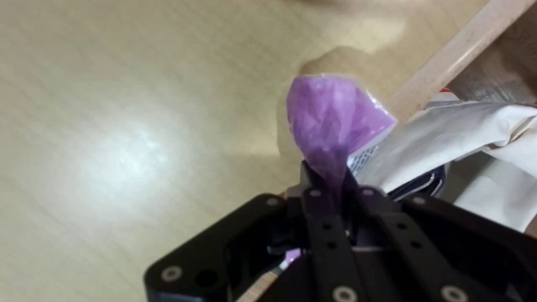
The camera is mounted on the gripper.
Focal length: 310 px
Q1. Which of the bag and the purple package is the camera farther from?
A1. bag

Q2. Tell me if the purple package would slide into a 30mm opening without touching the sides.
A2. Nope.

